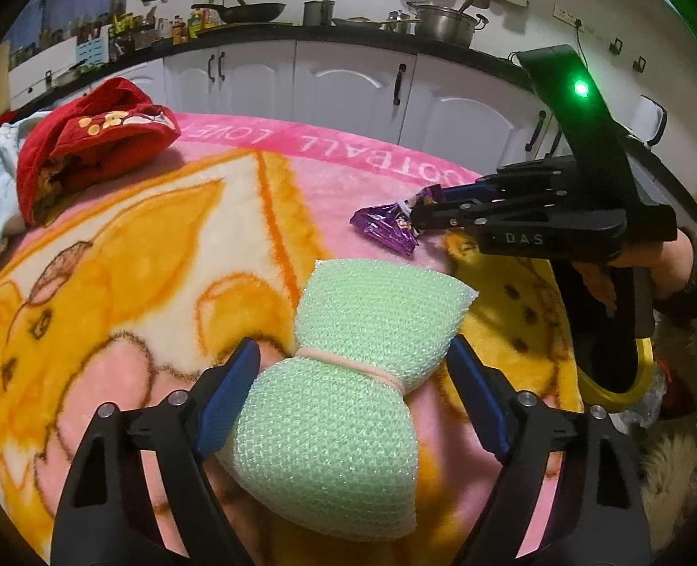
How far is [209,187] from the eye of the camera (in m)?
0.22

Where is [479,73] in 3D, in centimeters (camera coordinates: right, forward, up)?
(33.2, 49.9, 52.5)

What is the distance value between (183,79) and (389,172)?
4.241 ft

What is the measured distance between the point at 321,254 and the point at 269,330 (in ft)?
0.21

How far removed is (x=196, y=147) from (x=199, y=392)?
319 millimetres

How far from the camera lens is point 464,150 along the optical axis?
0.67 m

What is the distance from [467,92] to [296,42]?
549mm

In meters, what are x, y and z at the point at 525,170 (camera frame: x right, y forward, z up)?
(0.131, 0.164, 0.082)

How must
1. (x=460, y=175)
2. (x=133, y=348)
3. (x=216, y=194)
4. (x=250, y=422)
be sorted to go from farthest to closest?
1. (x=460, y=175)
2. (x=216, y=194)
3. (x=133, y=348)
4. (x=250, y=422)

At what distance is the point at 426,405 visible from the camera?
0.404 feet

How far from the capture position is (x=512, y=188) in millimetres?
171

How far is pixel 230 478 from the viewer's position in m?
0.09

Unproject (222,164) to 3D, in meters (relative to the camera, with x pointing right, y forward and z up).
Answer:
(-0.132, 0.251, 0.123)

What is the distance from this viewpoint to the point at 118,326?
0.12 m

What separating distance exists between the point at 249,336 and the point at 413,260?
4.64 inches

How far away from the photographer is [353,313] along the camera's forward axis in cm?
11.3

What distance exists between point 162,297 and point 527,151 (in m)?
0.82

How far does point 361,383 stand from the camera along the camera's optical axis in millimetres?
91

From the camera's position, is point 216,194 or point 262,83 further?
point 262,83

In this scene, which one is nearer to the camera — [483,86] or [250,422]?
[250,422]

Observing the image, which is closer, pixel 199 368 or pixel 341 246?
pixel 199 368

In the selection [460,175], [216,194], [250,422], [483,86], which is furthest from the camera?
[483,86]

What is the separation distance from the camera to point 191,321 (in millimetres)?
136
